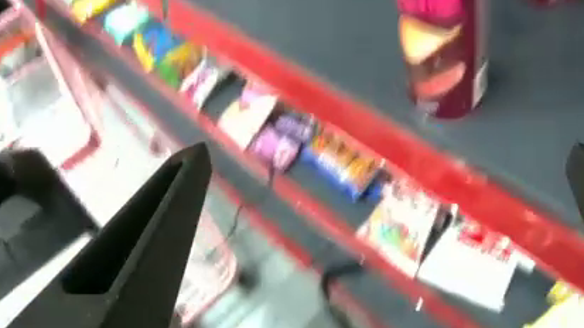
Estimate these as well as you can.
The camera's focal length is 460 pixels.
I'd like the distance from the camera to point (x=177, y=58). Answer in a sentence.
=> Seen from the camera, point (x=177, y=58) lies at a depth of 1222 mm.
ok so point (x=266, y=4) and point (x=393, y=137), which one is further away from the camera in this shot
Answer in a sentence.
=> Of point (x=266, y=4) and point (x=393, y=137), the one farther from the camera is point (x=266, y=4).
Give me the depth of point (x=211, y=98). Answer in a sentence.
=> The distance between the lens and point (x=211, y=98) is 1136 mm.
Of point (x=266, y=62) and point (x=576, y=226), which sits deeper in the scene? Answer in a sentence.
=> When point (x=266, y=62) and point (x=576, y=226) are compared by camera distance, the farther is point (x=266, y=62).
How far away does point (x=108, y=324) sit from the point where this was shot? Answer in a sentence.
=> From where the picture was taken, point (x=108, y=324) is about 76 mm away.
